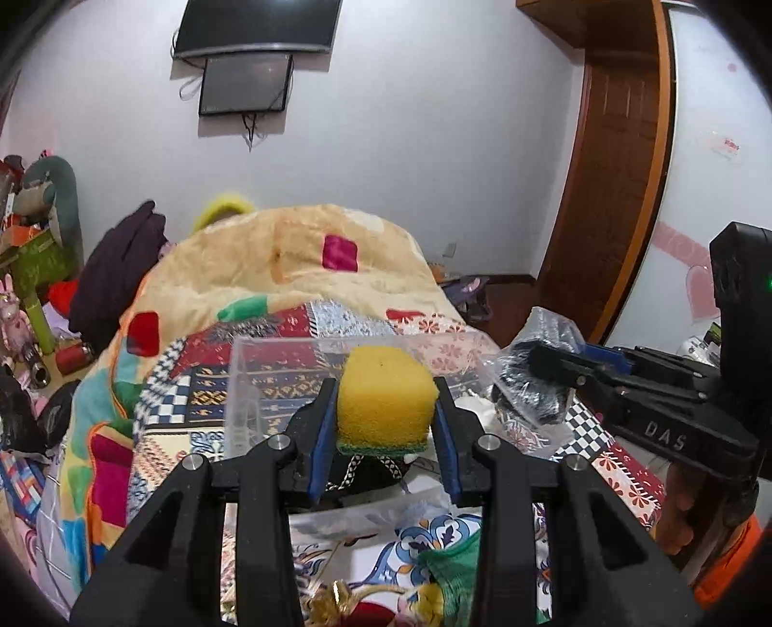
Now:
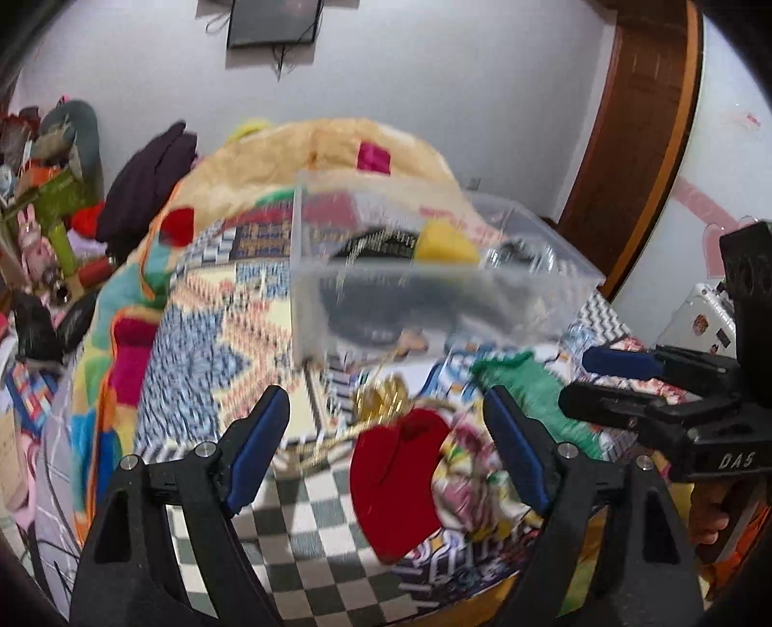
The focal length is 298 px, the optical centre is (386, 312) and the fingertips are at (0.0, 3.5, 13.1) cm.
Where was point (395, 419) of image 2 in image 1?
[340, 619]
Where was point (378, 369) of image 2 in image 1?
[329, 560]
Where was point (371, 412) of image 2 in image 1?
[318, 618]
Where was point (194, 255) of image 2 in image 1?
[152, 406]
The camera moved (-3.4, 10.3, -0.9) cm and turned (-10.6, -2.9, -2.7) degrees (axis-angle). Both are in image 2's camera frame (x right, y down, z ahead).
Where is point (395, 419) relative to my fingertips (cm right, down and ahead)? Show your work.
In image 1: (340, 619)
Lens distortion: too large to triangulate
Depth ≈ 13.9 cm
Right of the camera ≈ 0.4 cm
Down from the camera ≈ 5.3 cm
From the fingertips = (right, down, depth) - fingertips = (0.4, 5.3, 13.9) - (0.0, 3.5, 13.1) = (0.4, 1.8, 0.8) cm
Would closing now pinch that exact spot? no
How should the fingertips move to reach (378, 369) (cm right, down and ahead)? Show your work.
In image 1: (329, 560)
Lens distortion: too large to triangulate
Depth ≈ 19.6 cm
Right of the camera = (x - centre x) × depth / focal length = (378 - 386) × 19.6 / 298 = -0.5 cm
Down from the camera = (y - centre y) × depth / focal length = (369 - 312) × 19.6 / 298 = 3.7 cm
From the fingertips = (right, down, depth) - fingertips = (-0.5, 3.7, 19.6) - (0.0, 3.5, 13.1) = (-0.5, 0.2, 6.5) cm
Would closing now pinch that exact spot? no
